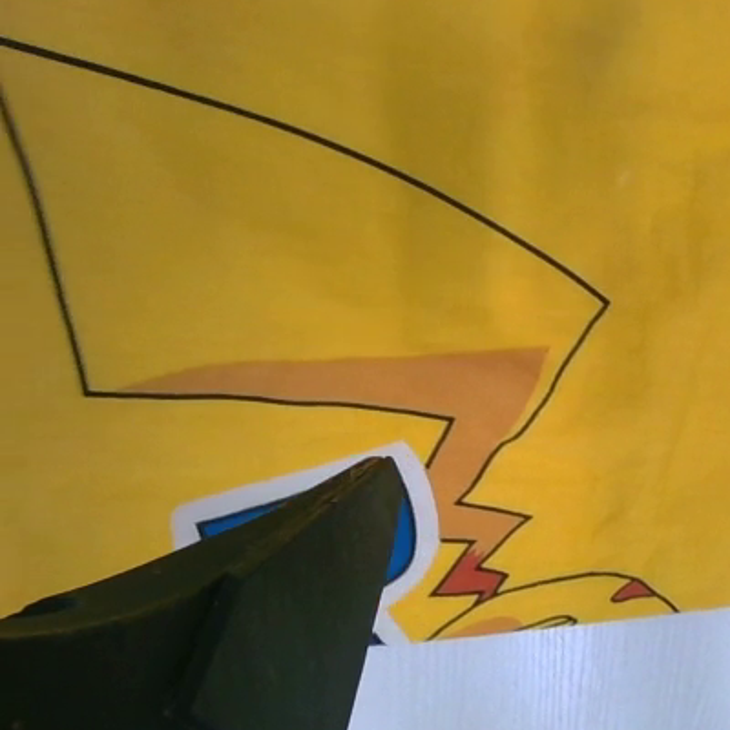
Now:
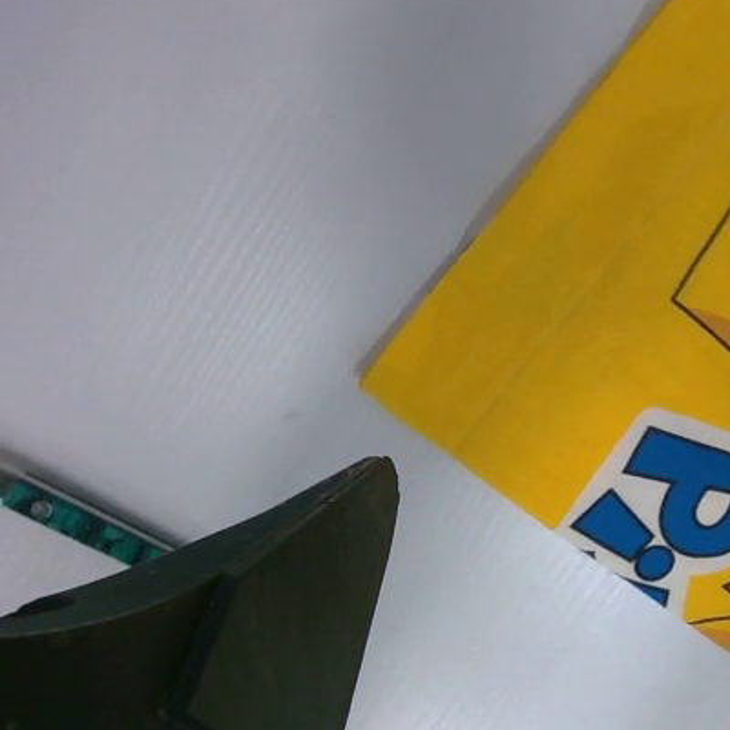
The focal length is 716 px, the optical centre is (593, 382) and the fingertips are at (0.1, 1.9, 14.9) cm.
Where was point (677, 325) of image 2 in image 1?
[122, 415]
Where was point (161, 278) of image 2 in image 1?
out of view
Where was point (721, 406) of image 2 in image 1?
[270, 453]
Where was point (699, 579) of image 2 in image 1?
[400, 604]
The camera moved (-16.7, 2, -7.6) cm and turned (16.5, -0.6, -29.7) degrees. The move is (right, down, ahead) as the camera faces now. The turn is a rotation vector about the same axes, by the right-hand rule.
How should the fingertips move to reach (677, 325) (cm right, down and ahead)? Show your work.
Match in image 1: (122, 415)
Lens distortion: small
With the camera's turn undone = (122, 415) rotated by (-16.5, 0.6, 29.7) degrees = (123, 376)
Parallax in x = 123 − 677 = -554 px
Pixels from centre = 123 − 593 = -470 px
Depth = (focal length × move right − pixels from centre × move ahead) ÷ parallax = (716 × (-16.7) − (-470) × (-7.6)) ÷ (-554) = (-11957.2 − 3572) ÷ (-554) = -15529.2 ÷ (-554) = 28.0 cm
Right of the camera = (x − centre x) × depth ÷ focal length = (677 − 593) × 28.0 ÷ 716 = 3.3 cm
Down from the camera = (y − centre y) × depth ÷ focal length = (325 − 382) × 28.0 ÷ 716 = -2.2 cm
From the fingertips = (right, down, depth) − fingertips = (3.3, -2.2, 28.0) − (0.1, 1.9, 14.9) = (3.2, -4.1, 13.1) cm
Would closing now pinch that exact spot? no
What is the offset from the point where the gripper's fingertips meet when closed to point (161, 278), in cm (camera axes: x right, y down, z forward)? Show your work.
Match in image 1: out of view, so can't triangulate
Depth ≈ 24.4 cm
Right of the camera ≈ -14.9 cm
Down from the camera ≈ -3.6 cm
From the fingertips = (right, down, depth) − fingertips = (-14.9, -3.6, 24.4) − (0.1, 1.9, 14.9) = (-15.0, -5.5, 9.5) cm
Would closing now pinch that exact spot? no
